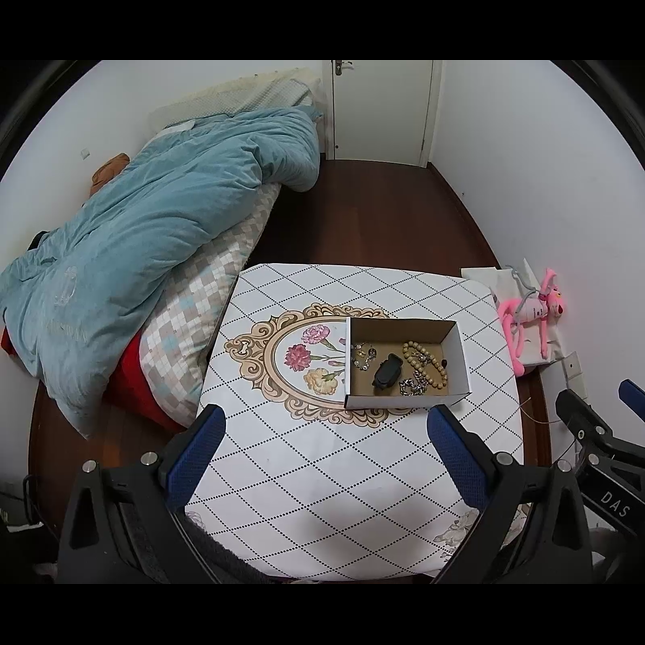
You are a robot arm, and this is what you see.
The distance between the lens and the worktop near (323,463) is 0.324 meters.
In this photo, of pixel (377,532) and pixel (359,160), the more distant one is pixel (359,160).
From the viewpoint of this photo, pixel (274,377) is 0.393 meters away.
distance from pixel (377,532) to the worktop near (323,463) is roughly 0.138 meters
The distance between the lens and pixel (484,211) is 1.095 meters.
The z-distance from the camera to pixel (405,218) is 1.338 meters.
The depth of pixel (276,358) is 0.411 meters.
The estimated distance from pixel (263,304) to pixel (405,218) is 1.247 meters.
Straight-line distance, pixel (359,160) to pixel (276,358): 2.211 meters.
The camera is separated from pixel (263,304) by 0.468 meters.
